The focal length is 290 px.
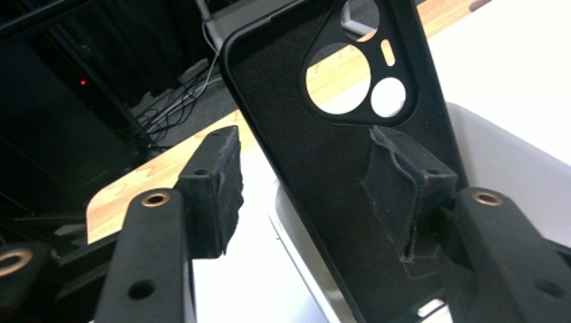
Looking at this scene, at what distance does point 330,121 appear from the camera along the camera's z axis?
12.3 cm

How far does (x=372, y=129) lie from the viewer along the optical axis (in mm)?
120

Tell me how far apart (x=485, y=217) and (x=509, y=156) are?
0.217 feet

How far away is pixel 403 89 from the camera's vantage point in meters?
0.127

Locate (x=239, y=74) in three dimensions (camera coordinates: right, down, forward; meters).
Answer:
(-0.017, -0.033, 0.110)

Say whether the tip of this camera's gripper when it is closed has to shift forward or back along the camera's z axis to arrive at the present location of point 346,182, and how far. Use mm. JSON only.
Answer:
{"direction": "forward", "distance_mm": 19}

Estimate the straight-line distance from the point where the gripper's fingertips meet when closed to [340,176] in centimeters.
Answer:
2.3

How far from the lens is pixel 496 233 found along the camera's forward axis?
0.204 feet

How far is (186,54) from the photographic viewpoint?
1.901 m

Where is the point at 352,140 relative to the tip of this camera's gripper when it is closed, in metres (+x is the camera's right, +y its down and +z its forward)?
(0.019, -0.011, 0.015)

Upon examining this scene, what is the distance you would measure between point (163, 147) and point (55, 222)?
591mm

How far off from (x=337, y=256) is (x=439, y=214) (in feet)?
0.227

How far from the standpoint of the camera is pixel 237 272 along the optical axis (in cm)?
22.5

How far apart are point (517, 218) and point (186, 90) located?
6.600ft

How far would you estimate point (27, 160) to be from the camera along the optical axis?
3.483 ft

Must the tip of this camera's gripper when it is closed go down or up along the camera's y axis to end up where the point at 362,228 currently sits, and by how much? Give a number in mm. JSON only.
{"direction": "down", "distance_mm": 29}

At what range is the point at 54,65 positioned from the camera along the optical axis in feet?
3.356

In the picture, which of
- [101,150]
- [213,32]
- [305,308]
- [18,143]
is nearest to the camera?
[305,308]

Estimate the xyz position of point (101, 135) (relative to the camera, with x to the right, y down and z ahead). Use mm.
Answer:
(-774, -113, 1224)

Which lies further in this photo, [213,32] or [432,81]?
[213,32]

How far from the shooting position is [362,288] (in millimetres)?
145

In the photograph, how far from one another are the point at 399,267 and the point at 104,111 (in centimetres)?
140.5

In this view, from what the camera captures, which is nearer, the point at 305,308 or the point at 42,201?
the point at 305,308

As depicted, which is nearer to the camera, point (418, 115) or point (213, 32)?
point (418, 115)

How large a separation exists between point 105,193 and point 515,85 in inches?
17.13

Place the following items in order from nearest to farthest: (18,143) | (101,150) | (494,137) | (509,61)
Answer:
(494,137)
(509,61)
(18,143)
(101,150)

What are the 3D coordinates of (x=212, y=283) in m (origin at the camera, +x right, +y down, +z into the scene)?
(-0.057, 0.094, 0.226)
